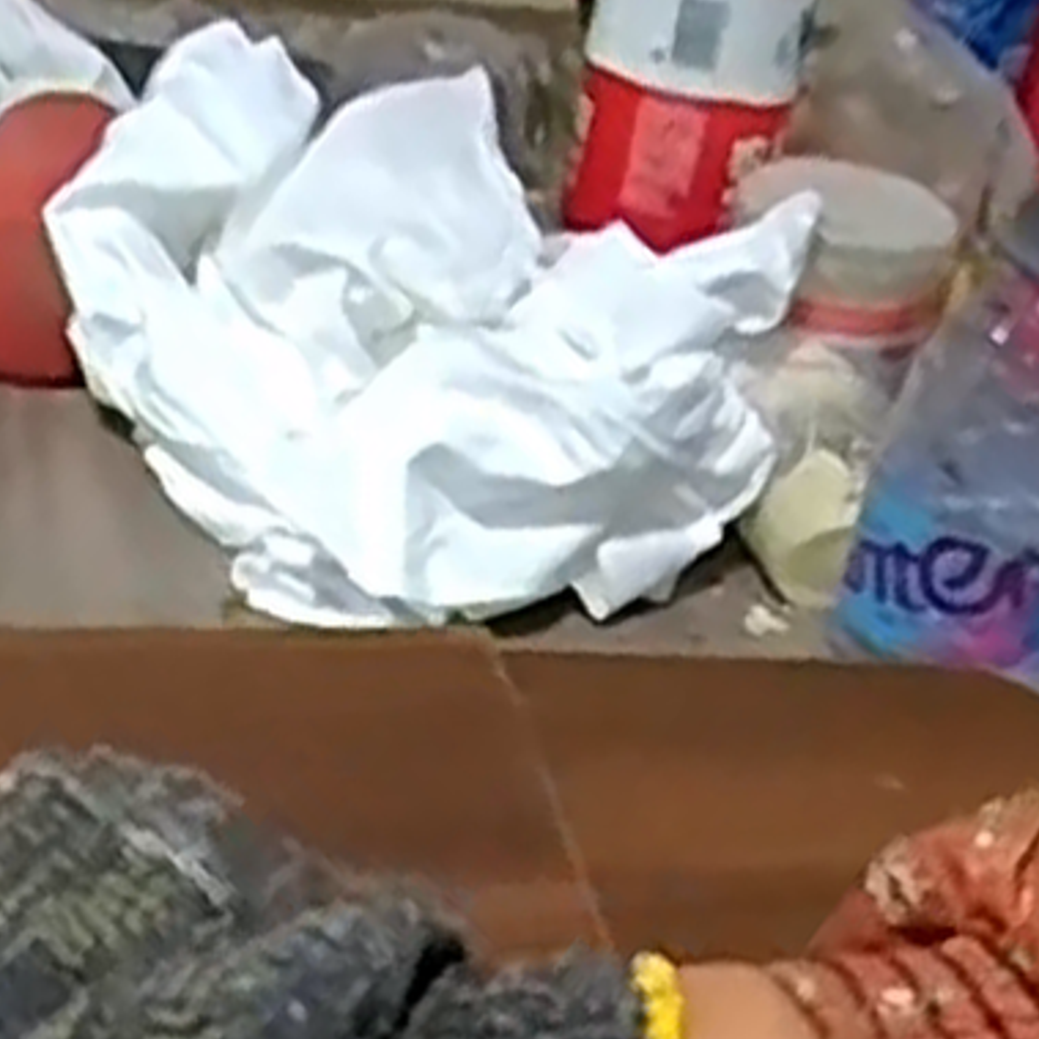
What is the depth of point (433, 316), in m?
0.72
